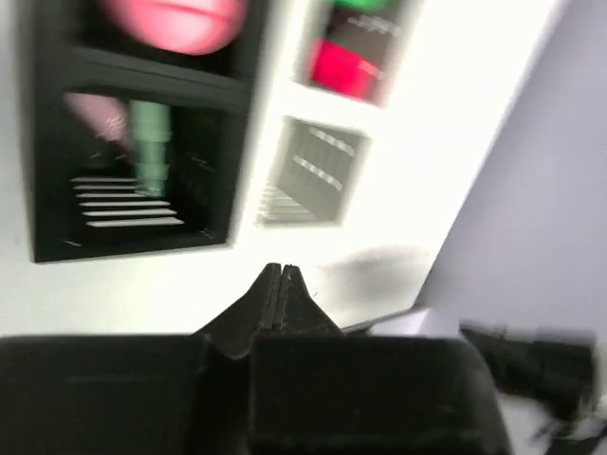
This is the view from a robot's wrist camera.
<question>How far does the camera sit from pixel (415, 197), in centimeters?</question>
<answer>57.9 centimeters</answer>
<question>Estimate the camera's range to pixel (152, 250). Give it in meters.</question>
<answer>0.217 meters</answer>
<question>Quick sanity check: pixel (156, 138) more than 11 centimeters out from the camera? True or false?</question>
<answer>true</answer>
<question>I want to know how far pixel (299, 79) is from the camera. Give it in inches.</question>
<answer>8.7 inches</answer>
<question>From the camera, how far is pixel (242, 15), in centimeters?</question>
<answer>18.6 centimeters</answer>
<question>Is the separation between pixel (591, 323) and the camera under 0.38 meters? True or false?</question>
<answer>false</answer>
